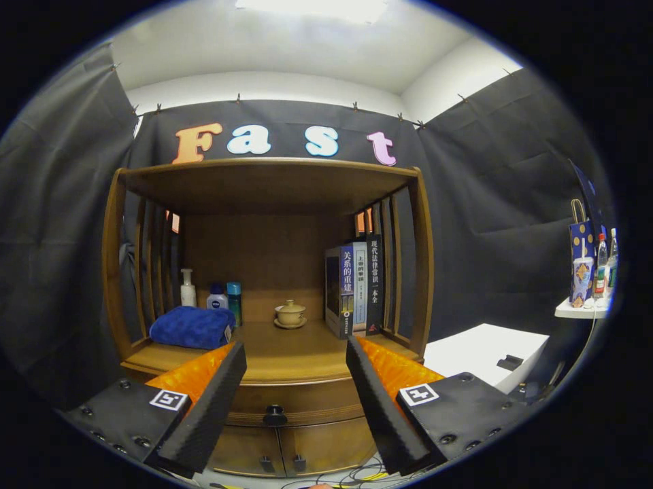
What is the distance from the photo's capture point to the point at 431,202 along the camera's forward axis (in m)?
1.248

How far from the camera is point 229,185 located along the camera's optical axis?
1.295ft

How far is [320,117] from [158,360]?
142.7 cm

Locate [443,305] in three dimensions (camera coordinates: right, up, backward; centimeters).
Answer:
(72.9, -40.7, -117.5)

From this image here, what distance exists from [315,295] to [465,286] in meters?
0.968

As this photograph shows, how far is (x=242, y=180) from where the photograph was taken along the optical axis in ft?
1.240

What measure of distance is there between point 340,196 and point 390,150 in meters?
0.945

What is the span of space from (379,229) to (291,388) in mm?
450

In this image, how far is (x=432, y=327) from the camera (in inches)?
45.10

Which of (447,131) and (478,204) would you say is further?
(447,131)

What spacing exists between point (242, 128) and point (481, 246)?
150.8cm

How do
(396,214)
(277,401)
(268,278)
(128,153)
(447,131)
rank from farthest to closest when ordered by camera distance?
1. (447,131)
2. (128,153)
3. (268,278)
4. (396,214)
5. (277,401)

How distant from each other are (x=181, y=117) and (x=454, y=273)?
1.937 metres

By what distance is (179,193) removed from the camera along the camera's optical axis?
1.311ft

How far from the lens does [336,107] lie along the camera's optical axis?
115.6 cm

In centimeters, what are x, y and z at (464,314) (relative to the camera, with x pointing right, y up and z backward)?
(85.1, -45.6, -108.4)

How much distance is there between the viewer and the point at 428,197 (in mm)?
1244

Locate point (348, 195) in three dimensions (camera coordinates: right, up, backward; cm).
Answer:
(5.4, 13.3, -51.3)

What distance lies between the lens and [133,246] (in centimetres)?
85.1

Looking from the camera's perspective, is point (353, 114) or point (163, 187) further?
point (353, 114)

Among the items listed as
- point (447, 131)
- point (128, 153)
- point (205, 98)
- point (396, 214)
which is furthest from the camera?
point (447, 131)

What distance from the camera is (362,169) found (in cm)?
36.6

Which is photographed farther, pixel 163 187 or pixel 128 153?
pixel 128 153
